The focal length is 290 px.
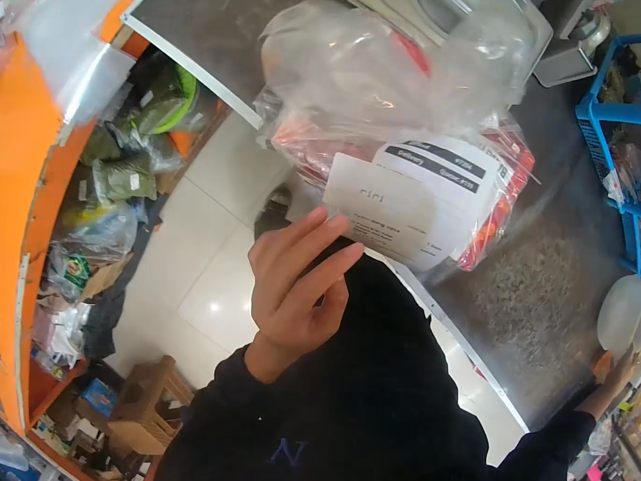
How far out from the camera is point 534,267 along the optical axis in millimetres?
341

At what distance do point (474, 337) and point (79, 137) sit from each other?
67.7 centimetres

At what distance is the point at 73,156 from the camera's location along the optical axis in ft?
1.066

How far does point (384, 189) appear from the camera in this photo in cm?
17.5

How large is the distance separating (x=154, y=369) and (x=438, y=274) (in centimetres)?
157.8

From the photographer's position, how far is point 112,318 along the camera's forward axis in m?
1.177

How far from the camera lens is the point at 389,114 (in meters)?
0.153

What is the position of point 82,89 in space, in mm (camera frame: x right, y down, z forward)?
(-319, -217, 252)

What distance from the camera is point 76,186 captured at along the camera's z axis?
2.472 feet

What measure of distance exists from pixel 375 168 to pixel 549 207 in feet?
1.094

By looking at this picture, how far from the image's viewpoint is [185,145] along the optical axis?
2.905ft

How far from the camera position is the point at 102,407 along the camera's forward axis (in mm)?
1058

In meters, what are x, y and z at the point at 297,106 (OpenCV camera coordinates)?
(-0.013, -0.082, 0.162)

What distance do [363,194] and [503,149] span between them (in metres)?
0.115

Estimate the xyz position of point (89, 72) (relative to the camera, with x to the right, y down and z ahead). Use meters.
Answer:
(-0.303, -0.237, 0.244)

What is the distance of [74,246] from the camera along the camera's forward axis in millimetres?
698
